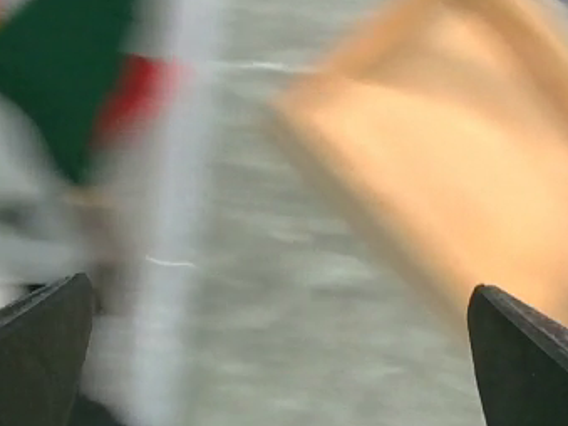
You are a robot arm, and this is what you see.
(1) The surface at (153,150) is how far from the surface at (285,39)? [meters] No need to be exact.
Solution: 0.19 meters
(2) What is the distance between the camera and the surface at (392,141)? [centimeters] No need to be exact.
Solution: 48 centimeters
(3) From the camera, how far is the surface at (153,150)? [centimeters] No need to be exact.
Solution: 32 centimeters
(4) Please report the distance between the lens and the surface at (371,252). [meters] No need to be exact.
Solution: 0.45 meters
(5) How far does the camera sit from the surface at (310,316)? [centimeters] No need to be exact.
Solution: 42 centimeters
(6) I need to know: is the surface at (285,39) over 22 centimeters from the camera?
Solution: yes
